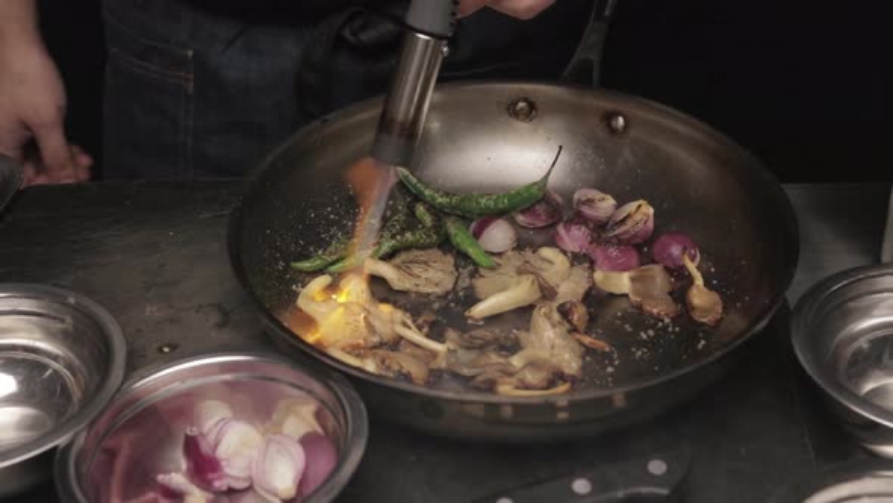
(1) Judging from the image, how far is the mushroom slice at pixel (522, 265) from the green chili pepper at pixel (479, 199)? I need it in meters. Leave out the unit.
Solution: 0.051
(2) Of the red onion slice at pixel (317, 461) and the surface at (165, 296), which lies nearer to the camera?
Solution: red onion slice at pixel (317, 461)
(3) Which one is deeper in the image, the stainless steel frying pan at pixel (510, 159) or the surface at (645, 361)?
Solution: stainless steel frying pan at pixel (510, 159)
(4) Depth check: which is nearer the camera, the surface at (168, 156) or the mushroom slice at pixel (522, 265)?
Solution: mushroom slice at pixel (522, 265)
(5) How far away from the viewer does the green chili pepper at pixel (479, 199) sit? I need it in meters. Leave out the unit.
Solution: 0.790
(6) How far into the scene is the surface at (100, 203), counting from the camera? I need it in meters. Leave out the unit.
Solution: 0.810
